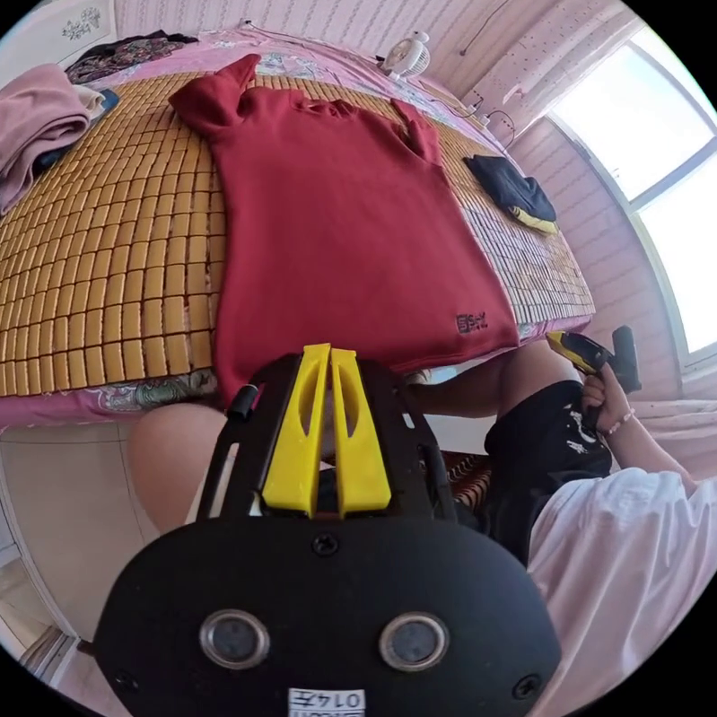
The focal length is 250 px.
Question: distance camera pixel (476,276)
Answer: 44.0 cm

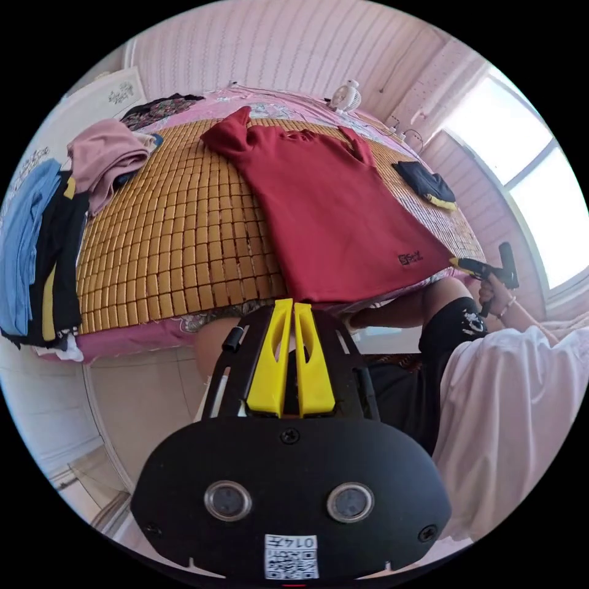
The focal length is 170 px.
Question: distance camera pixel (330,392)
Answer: 6.5 cm

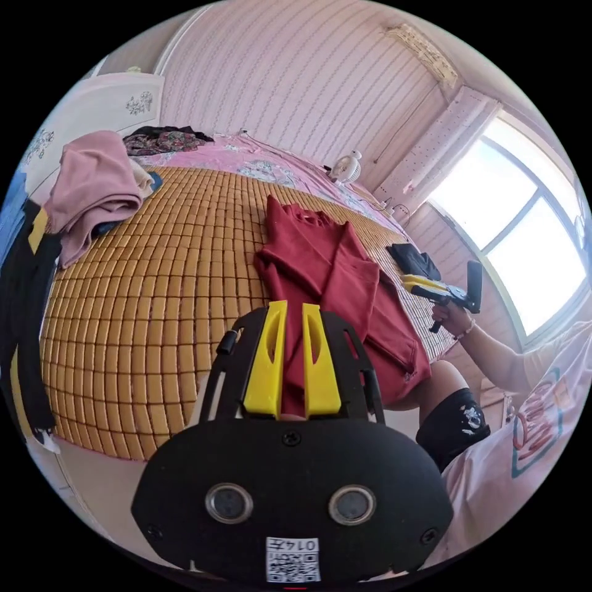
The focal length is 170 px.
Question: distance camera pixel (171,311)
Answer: 24.6 cm

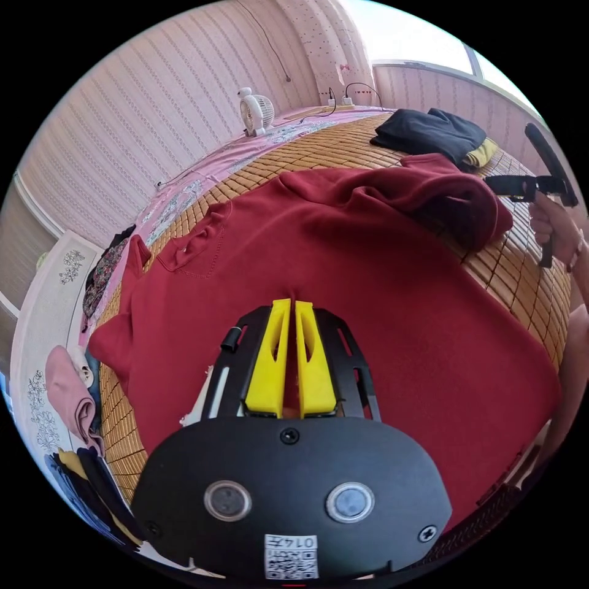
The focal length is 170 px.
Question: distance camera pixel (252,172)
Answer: 41.8 cm

